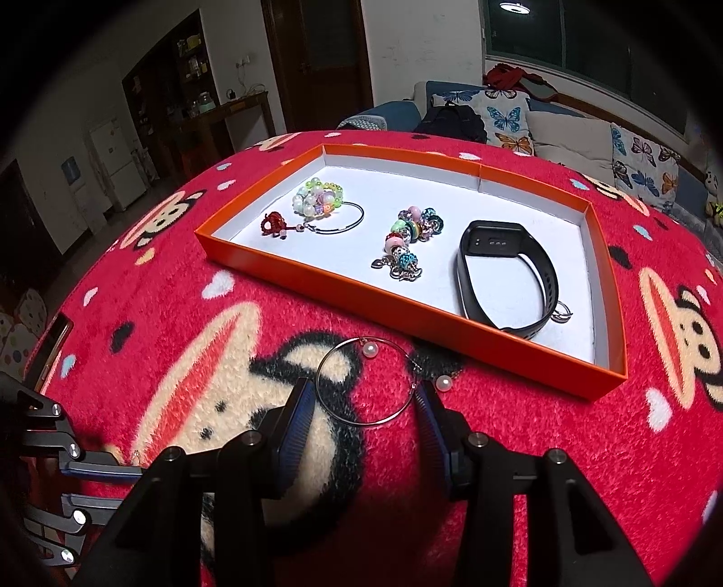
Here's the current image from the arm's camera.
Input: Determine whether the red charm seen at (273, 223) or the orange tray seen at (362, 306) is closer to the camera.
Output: the orange tray
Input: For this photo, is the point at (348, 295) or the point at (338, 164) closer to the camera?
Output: the point at (348, 295)
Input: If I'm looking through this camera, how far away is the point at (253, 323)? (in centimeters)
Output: 16.3 centimeters
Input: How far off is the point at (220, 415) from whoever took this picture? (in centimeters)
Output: 12.5 centimeters
